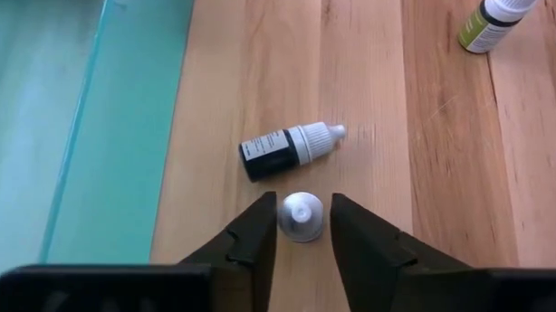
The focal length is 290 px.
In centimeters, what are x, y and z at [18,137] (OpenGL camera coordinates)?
(-13.8, 1.0, -15.6)

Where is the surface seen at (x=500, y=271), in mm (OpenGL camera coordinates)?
(27, -14, -35)

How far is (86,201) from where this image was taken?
143 mm

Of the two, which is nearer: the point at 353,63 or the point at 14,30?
the point at 353,63

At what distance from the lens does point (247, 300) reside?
0.061m

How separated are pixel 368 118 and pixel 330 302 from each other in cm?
8.6

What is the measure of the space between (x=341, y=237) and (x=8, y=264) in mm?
157

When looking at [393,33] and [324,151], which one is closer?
[324,151]

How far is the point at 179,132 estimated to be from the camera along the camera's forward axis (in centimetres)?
15.0

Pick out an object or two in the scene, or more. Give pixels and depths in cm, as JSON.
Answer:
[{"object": "fallen bottle", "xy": [289, 148], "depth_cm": 12.5}, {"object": "green-labelled bottle", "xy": [493, 19], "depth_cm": 12.8}, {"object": "upright bottle", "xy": [301, 215], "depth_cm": 9.8}]

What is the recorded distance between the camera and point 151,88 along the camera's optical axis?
0.517 feet

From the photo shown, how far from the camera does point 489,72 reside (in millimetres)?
146

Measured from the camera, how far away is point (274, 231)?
9.6 centimetres

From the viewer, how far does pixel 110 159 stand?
14.8cm

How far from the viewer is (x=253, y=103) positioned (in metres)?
0.151

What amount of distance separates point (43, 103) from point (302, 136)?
14.4cm

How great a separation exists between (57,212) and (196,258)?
121mm

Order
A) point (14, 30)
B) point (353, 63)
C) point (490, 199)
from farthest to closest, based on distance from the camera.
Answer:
1. point (14, 30)
2. point (353, 63)
3. point (490, 199)
